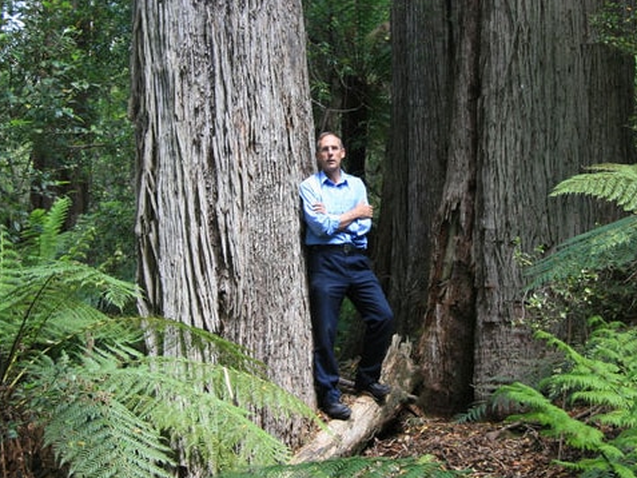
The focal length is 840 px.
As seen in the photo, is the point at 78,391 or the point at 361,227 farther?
the point at 361,227

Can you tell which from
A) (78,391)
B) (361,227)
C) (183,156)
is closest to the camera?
(78,391)

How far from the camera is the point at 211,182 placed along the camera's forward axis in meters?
4.81

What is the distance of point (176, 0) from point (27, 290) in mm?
1811

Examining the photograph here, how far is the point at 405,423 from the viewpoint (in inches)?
230

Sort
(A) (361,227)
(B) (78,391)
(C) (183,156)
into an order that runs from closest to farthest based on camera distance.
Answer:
1. (B) (78,391)
2. (C) (183,156)
3. (A) (361,227)

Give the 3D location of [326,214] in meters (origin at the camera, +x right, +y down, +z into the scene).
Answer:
(0.05, -0.16, 5.26)

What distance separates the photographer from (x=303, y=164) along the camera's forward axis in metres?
5.37

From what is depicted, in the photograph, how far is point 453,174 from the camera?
20.1 feet

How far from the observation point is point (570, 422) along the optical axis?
7.12 feet

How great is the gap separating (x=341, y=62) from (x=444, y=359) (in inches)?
169

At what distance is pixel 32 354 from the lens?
177 inches

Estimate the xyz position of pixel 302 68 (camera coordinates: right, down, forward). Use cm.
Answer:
(-10, -108, 532)

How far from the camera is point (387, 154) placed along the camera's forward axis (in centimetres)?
844

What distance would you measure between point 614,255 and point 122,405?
2371mm

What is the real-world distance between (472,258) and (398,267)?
175 centimetres

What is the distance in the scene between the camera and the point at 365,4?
29.0 feet

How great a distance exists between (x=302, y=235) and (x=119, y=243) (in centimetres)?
547

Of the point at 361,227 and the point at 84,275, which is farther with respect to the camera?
the point at 361,227

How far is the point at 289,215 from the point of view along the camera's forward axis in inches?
202

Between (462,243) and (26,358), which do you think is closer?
(26,358)

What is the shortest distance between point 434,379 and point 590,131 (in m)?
2.08

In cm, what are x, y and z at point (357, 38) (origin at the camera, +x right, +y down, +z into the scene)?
(43, -220, 915)
